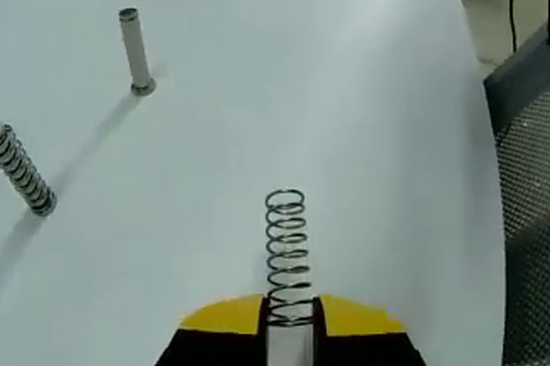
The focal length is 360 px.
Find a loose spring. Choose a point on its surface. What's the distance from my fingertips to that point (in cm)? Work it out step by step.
Where the fingertips would meet: at (306, 300), depth ≈ 11.6 cm
Loose spring: at (288, 250), depth ≈ 15.8 cm
Ahead = object depth - fingertip depth = 15.8 - 11.6 = 4.2 cm
Right of the fingertips ≈ -0.7 cm
Down from the fingertips ≈ -0.5 cm
Distance = √(ahead² + right² + down²) = √(4.2² + (-0.7)² + (-0.5)²) = 4.3 cm
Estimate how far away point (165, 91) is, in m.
0.223
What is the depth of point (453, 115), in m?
0.239
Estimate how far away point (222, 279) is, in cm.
14.4
